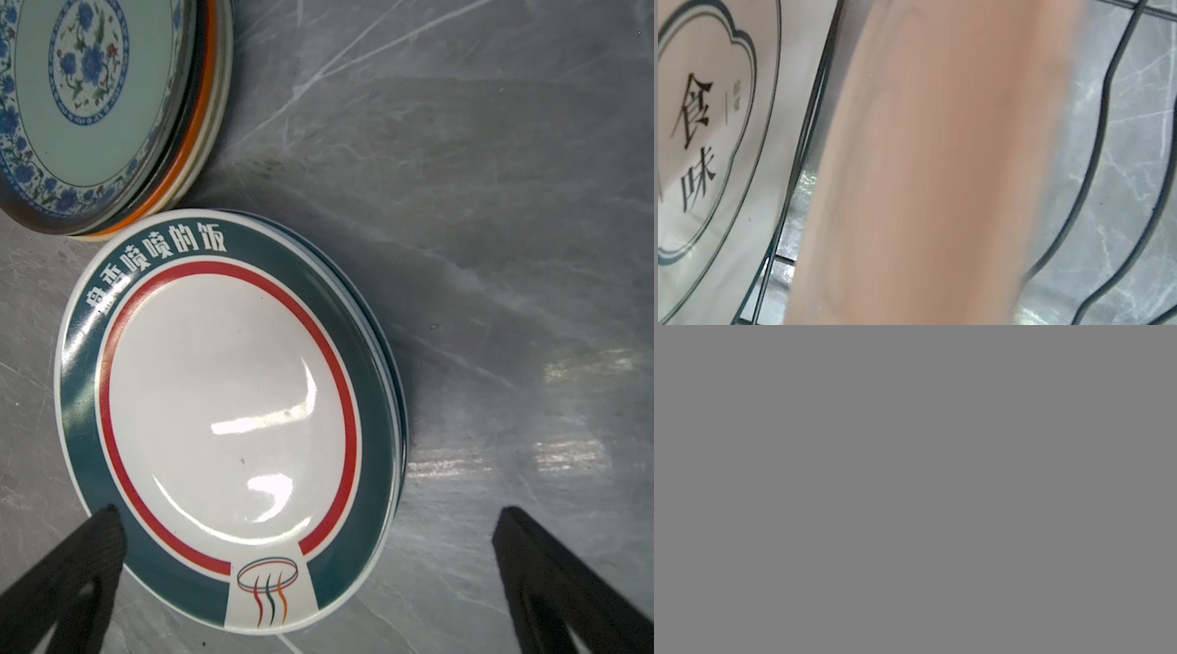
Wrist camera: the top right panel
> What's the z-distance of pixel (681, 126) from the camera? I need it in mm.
96 mm
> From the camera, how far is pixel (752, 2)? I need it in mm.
110 mm
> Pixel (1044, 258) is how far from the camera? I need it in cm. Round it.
23 cm
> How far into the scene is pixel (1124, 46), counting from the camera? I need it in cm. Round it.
21 cm
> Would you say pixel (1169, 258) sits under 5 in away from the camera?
No
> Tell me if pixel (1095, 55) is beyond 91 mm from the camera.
Yes
